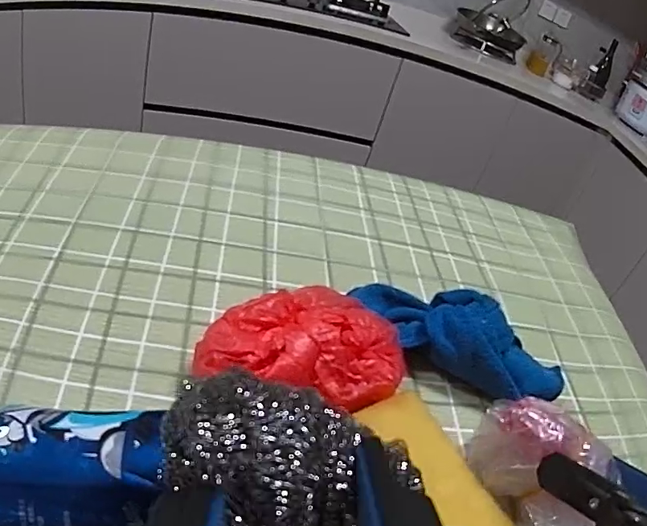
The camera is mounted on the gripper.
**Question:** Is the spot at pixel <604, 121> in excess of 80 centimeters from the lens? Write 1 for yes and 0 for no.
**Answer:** 1

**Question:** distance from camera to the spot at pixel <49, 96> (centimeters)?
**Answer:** 140.1 centimeters.

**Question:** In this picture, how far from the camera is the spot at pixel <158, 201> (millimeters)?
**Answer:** 362 millimeters.

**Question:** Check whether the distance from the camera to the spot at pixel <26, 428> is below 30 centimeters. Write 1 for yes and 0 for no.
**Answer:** 1

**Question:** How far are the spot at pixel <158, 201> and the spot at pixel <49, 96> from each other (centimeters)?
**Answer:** 140.3 centimeters.

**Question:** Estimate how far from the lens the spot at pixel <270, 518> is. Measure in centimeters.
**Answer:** 10.0 centimeters.

